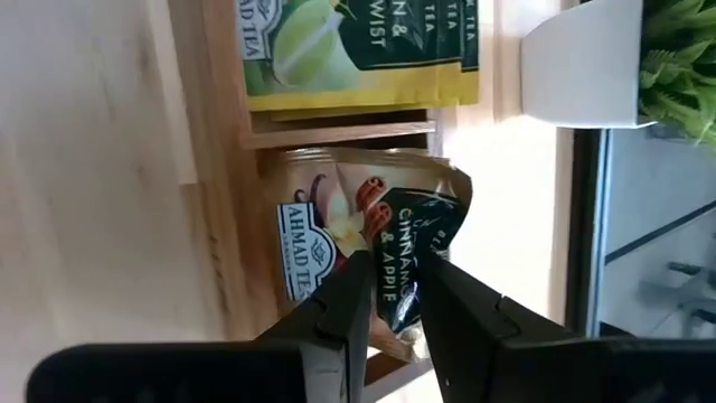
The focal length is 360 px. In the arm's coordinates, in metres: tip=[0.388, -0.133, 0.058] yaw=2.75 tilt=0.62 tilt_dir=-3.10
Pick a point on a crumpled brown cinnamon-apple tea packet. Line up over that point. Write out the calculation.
Crumpled brown cinnamon-apple tea packet: at (408, 242)
Spot straight below the gripper: (311, 228)
Gap right in the image ≈ -0.004 m
Gap up in the image ≈ 0.008 m (measured in the arm's xy plane; from this camera angle, the point appears below the landing spot)
Image right, in the arm's axes = (cos(yaw), sin(yaw)) = (cos(2.75), sin(2.75)) = (-0.924, 0.382)
Image up, in the arm's axes = (-sin(yaw), cos(yaw)) = (-0.382, -0.924)
Move = gap right · image right + gap up · image up = -0.004 · (-0.924, 0.382) + 0.008 · (-0.382, -0.924) = (0.001, -0.009) m
Goal = tip + move = (0.388, -0.133) + (0.001, -0.009) = (0.389, -0.142) m
Distance to move = √(0.001² + (-0.009)²) = 0.009 m
Lined up before moving (within 0.02 m)? 0.009 < 0.02, so yes
